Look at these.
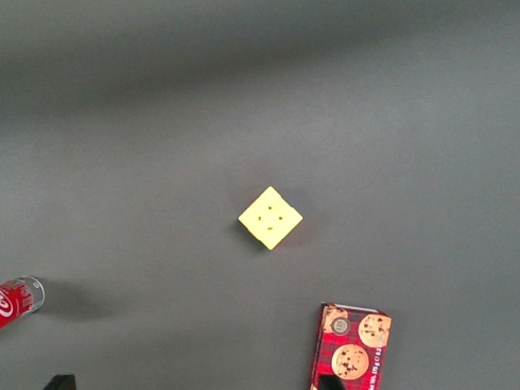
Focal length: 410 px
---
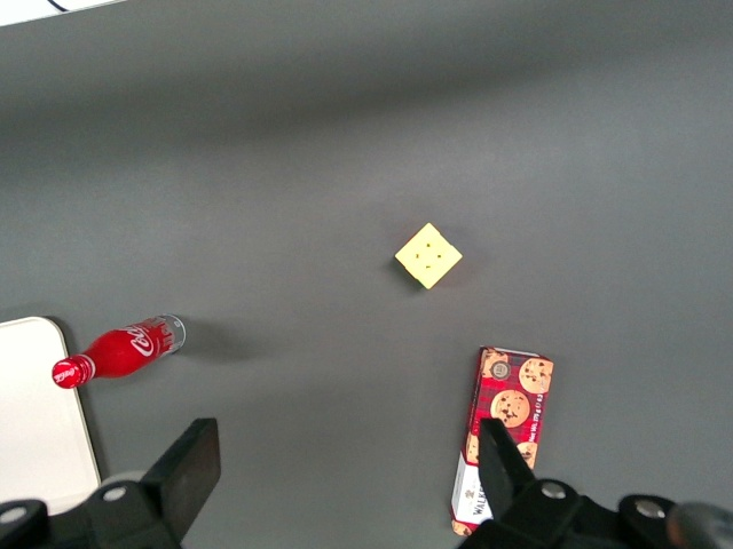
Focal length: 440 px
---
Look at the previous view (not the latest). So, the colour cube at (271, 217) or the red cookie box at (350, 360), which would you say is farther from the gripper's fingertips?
the red cookie box

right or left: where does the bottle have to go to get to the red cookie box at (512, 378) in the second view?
right

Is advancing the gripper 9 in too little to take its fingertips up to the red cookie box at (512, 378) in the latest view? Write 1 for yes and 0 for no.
1

